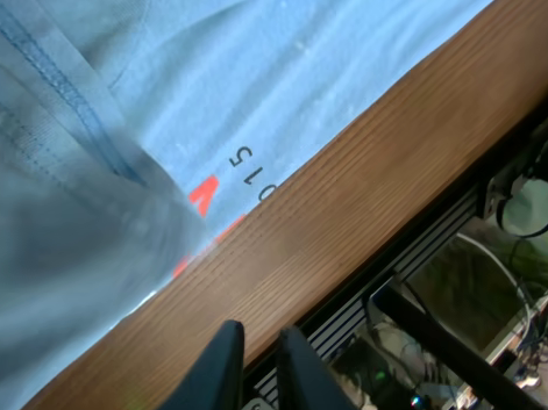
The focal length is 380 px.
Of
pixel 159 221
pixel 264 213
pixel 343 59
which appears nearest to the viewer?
pixel 159 221

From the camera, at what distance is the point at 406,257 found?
0.378 m

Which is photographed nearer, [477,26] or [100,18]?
[100,18]

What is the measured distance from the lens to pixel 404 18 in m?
0.242

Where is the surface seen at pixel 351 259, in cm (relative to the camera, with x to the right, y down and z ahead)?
(7.2, 5.1, 35.2)

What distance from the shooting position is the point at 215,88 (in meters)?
0.187

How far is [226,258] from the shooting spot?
10.01 inches

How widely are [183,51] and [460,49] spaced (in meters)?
0.229

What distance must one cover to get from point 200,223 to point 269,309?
0.404 feet

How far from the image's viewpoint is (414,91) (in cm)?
28.6

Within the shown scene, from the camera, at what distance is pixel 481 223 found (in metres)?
0.442

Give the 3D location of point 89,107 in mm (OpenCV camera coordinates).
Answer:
(-79, -41, 157)

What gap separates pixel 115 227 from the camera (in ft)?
0.635

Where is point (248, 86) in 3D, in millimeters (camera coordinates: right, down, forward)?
(-14, -62, 198)

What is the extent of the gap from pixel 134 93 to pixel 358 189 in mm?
194

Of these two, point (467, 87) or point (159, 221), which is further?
point (467, 87)

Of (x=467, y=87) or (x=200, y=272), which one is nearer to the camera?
(x=200, y=272)

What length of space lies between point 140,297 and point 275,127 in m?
0.131

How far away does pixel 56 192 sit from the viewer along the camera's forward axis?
167mm

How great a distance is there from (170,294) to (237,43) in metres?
0.156

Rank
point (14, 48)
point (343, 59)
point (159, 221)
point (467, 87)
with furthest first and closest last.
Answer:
point (467, 87) → point (343, 59) → point (159, 221) → point (14, 48)

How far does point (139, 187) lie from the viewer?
0.623 feet

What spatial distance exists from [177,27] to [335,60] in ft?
0.333
